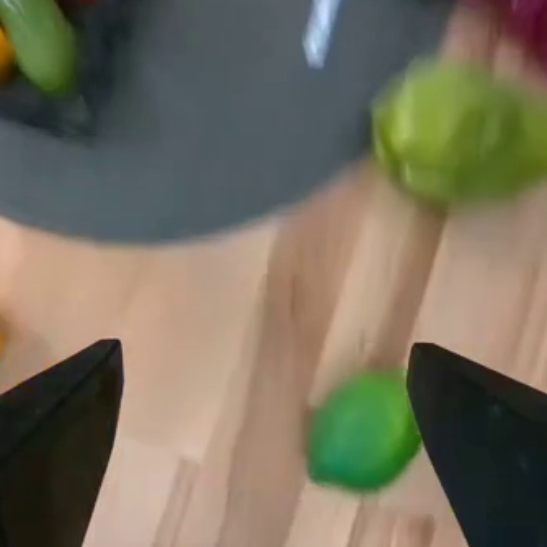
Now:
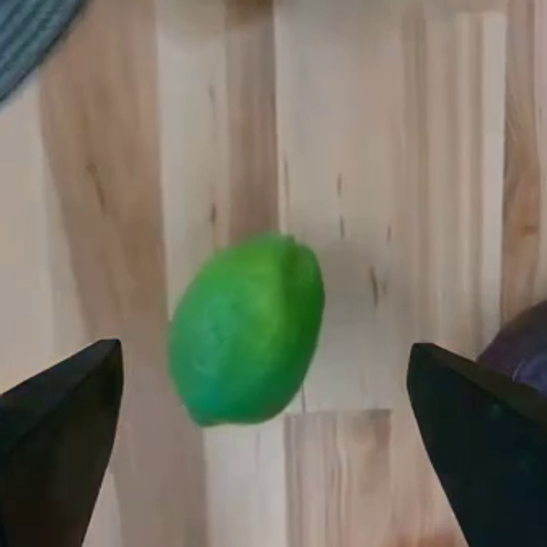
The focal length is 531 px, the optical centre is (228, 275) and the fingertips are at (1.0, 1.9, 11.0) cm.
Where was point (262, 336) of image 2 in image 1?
[389, 438]
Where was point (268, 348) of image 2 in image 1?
[388, 447]
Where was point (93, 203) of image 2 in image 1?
[286, 310]
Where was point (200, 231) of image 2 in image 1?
[350, 352]
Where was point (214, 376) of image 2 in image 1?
[344, 451]
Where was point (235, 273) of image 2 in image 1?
[383, 393]
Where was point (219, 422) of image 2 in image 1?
[333, 481]
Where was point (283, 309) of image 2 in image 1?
[409, 427]
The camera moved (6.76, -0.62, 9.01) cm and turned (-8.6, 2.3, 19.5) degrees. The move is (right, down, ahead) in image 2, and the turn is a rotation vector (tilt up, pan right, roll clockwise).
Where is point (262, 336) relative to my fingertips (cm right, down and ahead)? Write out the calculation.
Same point in image 1: (389, 438)
Lens distortion: small
Corrected for the turn = (389, 438) rotated by (8.6, -2.3, -19.5) degrees = (393, 298)
Shift in x = 393 − 262 = 131 px
Pixels from centre = 393 − 228 = 165 px
Depth = (focal length × move right − pixels from centre × move ahead) / shift = (531 × 6.76 − 165 × 9.01) / 131 = (3589.56 − 1486.65) / 131 = 2102.91 / 131 = 16.1 cm
Right of the camera = (x − centre x) × depth / focal length = (262 − 228) × 16.1 / 531 = 1.0 cm
Down from the camera = (y − centre y) × depth / focal length = (336 − 275) × 16.1 / 531 = 1.8 cm
Offset = (right, down, depth) − fingertips = (1.0, 1.8, 16.1) − (1.0, 1.9, 11.0) = (0.0, -0.1, 5.1) cm
Between the fingers? no
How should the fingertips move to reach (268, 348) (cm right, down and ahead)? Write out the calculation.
Same point in image 1: (388, 447)
Lens distortion: small
Corrected for the turn = (388, 447) rotated by (8.6, -2.3, -19.5) degrees = (394, 306)
Shift in x = 394 − 268 = 126 px
Pixels from centre = 394 − 228 = 166 px
Depth = (focal length × move right − pixels from centre × move ahead) / shift = (531 × 6.76 − 166 × 9.01) / 126 = (3589.56 − 1495.66) / 126 = 2093.9 / 126 = 16.6 cm
Right of the camera = (x − centre x) × depth / focal length = (268 − 228) × 16.6 / 531 = 1.3 cm
Down from the camera = (y − centre y) × depth / focal length = (348 − 275) × 16.6 / 531 = 2.3 cm
Offset = (right, down, depth) − fingertips = (1.3, 2.3, 16.6) − (1.0, 1.9, 11.0) = (0.3, 0.4, 5.6) cm
Between the fingers? no
